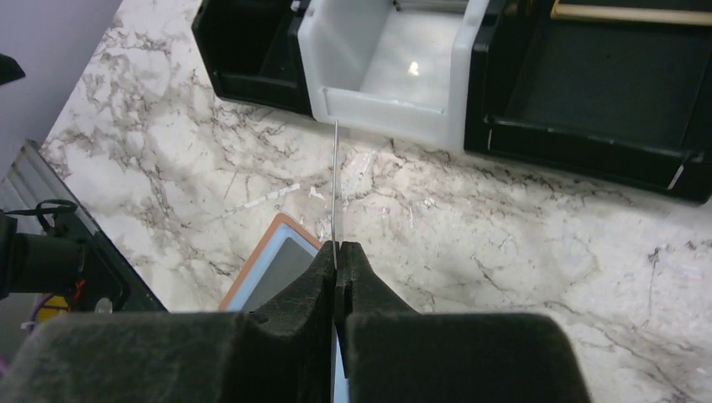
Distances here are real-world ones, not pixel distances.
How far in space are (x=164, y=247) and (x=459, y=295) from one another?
0.983ft

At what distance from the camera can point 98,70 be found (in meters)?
0.522

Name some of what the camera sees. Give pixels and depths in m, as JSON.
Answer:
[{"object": "dark credit card", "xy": [337, 180], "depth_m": 0.298}]

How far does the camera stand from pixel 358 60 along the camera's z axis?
0.963ft

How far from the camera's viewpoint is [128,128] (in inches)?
17.86

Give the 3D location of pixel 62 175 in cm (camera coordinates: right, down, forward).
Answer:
(-41.2, -3.9, 50.0)

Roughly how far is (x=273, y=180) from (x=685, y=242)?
0.290 metres

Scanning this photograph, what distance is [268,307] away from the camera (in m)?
0.081

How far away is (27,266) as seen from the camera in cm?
36.6

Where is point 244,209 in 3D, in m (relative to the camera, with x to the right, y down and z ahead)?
(-0.106, 0.005, 0.337)

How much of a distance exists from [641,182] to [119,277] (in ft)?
1.515

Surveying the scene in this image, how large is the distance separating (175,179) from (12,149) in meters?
0.388

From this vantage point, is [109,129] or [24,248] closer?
[24,248]

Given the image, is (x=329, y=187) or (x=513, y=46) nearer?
(x=513, y=46)

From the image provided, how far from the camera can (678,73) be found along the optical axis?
210mm

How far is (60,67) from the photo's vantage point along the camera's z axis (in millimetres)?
550

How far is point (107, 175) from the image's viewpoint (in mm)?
451

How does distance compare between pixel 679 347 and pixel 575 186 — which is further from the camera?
pixel 575 186
